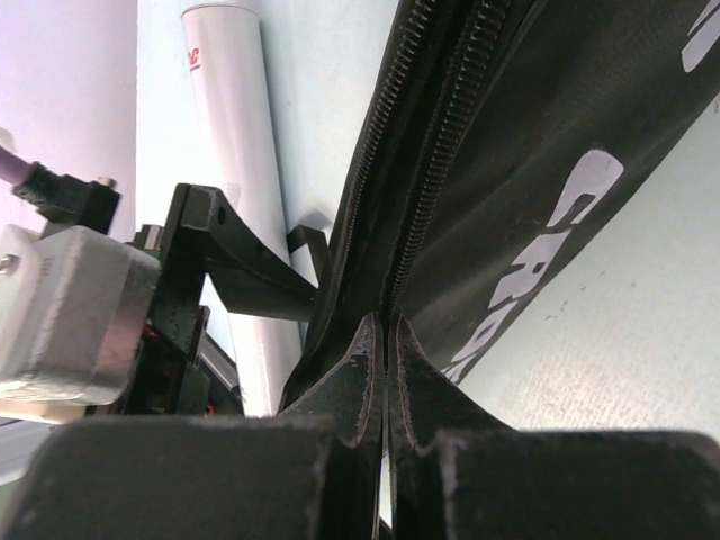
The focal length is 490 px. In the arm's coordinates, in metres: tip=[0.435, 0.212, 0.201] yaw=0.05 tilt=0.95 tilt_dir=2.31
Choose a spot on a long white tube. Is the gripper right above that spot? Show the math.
Long white tube: pixel (224, 39)
Going straight down, the gripper lands at: (599, 248)
Offset right in the image ≈ -0.307 m
Offset up in the image ≈ 0.154 m
Image right, in the arm's axes = (cos(yaw), sin(yaw)) = (cos(0.05), sin(0.05)) = (0.999, 0.050)
Image up, in the arm's axes = (-sin(yaw), cos(yaw)) = (-0.050, 0.999)
Move = offset right * image right + offset up * image up = -0.307 * (0.999, 0.050) + 0.154 * (-0.050, 0.999) = (-0.314, 0.138) m
New position = tip + move = (0.435, 0.212) + (-0.314, 0.138) = (0.121, 0.350) m
Distance to move = sqrt((-0.314)^2 + 0.138^2) = 0.343 m
Lined up (within 0.02 m)? 0.343 >= 0.02, so no
